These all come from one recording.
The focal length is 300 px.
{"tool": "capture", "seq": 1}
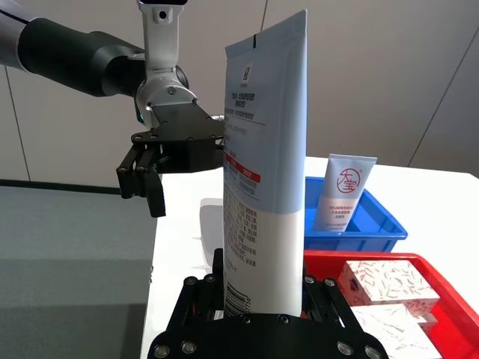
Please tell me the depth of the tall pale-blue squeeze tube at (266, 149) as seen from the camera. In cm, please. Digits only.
11.8

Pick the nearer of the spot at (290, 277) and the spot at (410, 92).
spot at (290, 277)

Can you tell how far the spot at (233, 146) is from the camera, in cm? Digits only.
13.8

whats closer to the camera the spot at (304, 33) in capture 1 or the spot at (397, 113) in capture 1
spot at (304, 33) in capture 1

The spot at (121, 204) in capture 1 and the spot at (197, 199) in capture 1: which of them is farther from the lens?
spot at (121, 204) in capture 1

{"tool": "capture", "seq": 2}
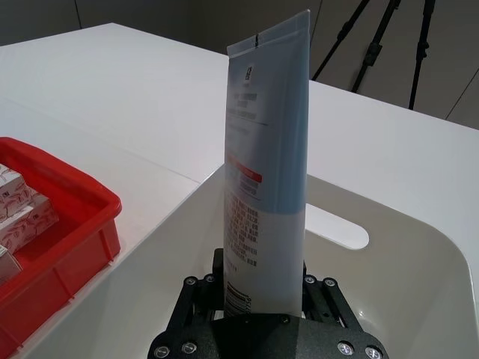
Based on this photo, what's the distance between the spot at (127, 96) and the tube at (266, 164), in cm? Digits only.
54.7

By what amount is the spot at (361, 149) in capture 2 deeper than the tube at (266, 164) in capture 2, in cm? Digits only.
44.6

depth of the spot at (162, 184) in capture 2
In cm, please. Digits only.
42.1

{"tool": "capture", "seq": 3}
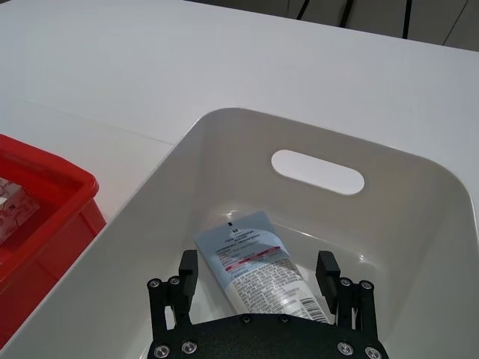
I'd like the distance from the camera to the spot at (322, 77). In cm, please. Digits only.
51.7

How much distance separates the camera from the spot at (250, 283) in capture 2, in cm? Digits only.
12.8

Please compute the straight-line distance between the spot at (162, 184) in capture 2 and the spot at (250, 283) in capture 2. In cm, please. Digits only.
31.8

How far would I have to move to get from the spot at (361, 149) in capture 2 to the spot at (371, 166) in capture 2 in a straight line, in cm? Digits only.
4.4

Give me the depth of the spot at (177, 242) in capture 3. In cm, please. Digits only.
25.2

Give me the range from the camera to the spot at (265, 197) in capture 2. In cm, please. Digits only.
11.4

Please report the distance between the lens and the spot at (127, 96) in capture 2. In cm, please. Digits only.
57.8

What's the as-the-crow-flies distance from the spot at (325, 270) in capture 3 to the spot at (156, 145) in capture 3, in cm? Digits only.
31.6

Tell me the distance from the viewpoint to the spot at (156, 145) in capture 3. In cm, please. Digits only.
40.9

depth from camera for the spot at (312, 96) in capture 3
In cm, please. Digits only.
48.5

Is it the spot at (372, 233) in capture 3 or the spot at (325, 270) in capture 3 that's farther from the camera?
spot at (372, 233) in capture 3

